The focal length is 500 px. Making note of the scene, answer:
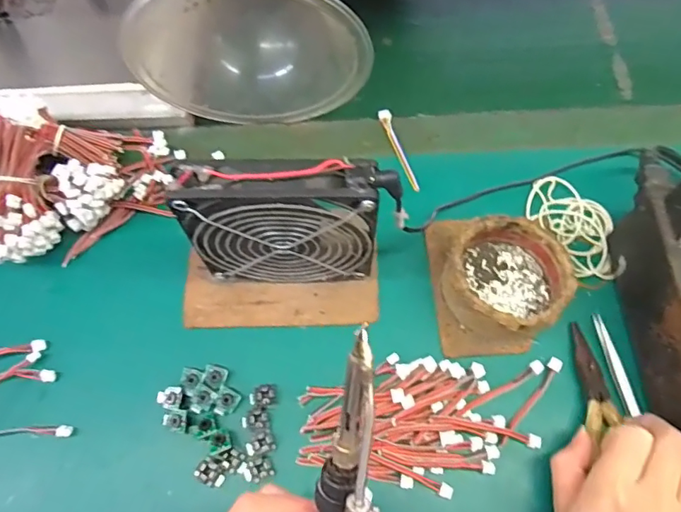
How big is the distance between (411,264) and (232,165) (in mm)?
172

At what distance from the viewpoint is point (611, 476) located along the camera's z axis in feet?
0.904

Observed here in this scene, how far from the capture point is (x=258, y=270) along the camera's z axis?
0.358m

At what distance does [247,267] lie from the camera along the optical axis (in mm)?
353

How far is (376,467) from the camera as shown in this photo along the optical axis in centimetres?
32.3

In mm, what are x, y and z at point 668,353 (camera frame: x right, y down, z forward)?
(208, 62, 319)

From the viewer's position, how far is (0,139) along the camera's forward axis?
0.358 m

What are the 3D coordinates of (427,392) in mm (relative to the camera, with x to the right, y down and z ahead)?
(58, 91, 335)

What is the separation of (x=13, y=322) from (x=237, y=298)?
1.892ft

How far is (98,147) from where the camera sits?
1.352 ft

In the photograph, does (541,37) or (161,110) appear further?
(541,37)

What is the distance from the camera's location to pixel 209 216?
0.292 meters

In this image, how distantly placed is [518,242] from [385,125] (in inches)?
6.06

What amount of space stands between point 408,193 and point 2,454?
0.762 m

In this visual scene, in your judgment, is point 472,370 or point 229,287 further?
point 229,287

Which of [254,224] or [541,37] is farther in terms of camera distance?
[541,37]

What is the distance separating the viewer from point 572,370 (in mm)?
354

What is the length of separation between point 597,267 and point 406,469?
8.33 inches

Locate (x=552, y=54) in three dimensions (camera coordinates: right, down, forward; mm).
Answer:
(209, -199, 496)

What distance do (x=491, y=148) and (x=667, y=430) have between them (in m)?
0.259

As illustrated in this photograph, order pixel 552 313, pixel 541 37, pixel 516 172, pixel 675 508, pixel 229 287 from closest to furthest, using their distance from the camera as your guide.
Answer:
1. pixel 675 508
2. pixel 552 313
3. pixel 229 287
4. pixel 516 172
5. pixel 541 37

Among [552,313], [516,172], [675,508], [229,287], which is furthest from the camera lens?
[516,172]

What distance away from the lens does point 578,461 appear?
301 mm
